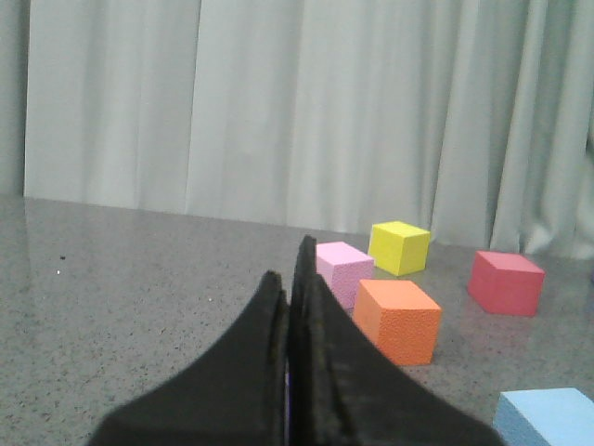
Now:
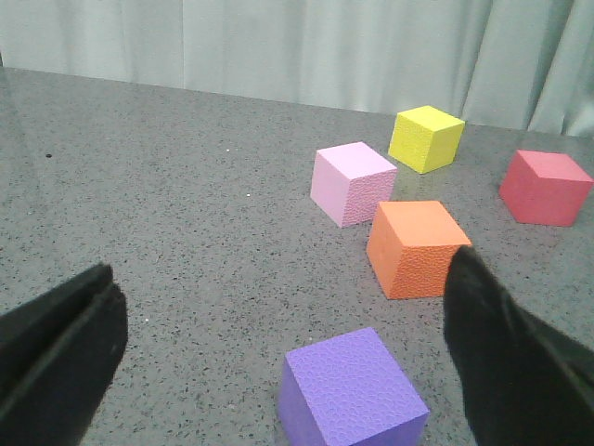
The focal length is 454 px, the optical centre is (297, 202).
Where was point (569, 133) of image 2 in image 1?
[526, 251]
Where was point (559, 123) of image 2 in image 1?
[516, 241]
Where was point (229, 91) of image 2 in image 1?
[225, 216]
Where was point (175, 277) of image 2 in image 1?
[177, 346]
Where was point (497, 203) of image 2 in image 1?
[466, 298]
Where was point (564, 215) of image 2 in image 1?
[526, 305]
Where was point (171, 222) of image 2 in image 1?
[172, 306]
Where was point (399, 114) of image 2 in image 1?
[374, 226]
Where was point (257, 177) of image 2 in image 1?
[250, 276]
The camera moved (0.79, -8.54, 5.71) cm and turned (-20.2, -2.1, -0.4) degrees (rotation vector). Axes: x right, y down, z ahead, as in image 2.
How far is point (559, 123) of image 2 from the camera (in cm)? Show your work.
Match in image 1: (516, 241)
Lens distortion: small
Without the rotation = (516, 241) rotated by (20.2, 2.1, 0.4) degrees = (545, 79)
Shift in y = 79 - 123 = -44 px
Pixels from centre = 79 - 202 = -123 px
Depth = (focal length * move down - pixels from centre * move ahead) / shift = (454 * (-8.54) - (-123) * 5.71) / (-44) = (-3877.16 - (-702.33)) / (-44) = -3174.83 / (-44) = 72.2 cm
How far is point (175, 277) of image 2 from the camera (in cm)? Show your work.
Match in image 1: (177, 346)
Lens distortion: small
Without the rotation = (177, 346) rotated by (20.2, 2.1, 0.4) degrees = (199, 180)
Shift in y = 180 - 277 = -97 px
Pixels from centre = 180 - 202 = -22 px
Depth = (focal length * move down - pixels from centre * move ahead) / shift = (454 * (-8.54) - (-22) * 5.71) / (-97) = (-3877.16 - (-125.62)) / (-97) = -3751.54 / (-97) = 38.7 cm
